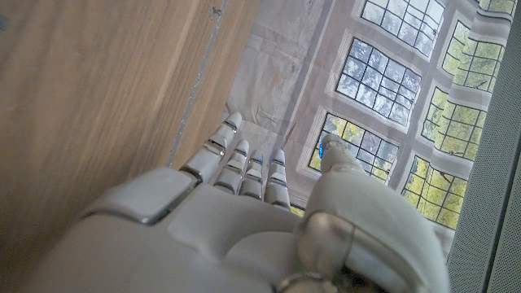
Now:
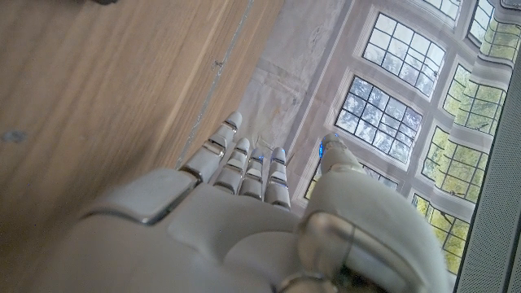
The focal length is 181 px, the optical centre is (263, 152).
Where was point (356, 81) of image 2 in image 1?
[355, 44]
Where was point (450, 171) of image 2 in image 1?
[449, 131]
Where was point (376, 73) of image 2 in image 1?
[375, 34]
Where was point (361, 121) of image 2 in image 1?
[362, 85]
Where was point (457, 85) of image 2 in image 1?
[456, 43]
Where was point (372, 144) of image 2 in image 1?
[372, 108]
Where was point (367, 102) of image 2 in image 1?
[367, 65]
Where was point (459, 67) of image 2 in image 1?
[458, 24]
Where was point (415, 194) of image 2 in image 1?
[416, 156]
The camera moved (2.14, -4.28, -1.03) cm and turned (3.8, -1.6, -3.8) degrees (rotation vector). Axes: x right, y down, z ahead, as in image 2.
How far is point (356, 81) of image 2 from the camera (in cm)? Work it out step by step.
Same point in image 1: (355, 44)
Lens distortion: small, but non-square pixels can throw off triangulation
Depth ≈ 57.0 cm
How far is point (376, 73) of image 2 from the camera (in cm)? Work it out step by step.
Same point in image 1: (375, 34)
Lens distortion: small, but non-square pixels can throw off triangulation
Depth ≈ 57.7 cm
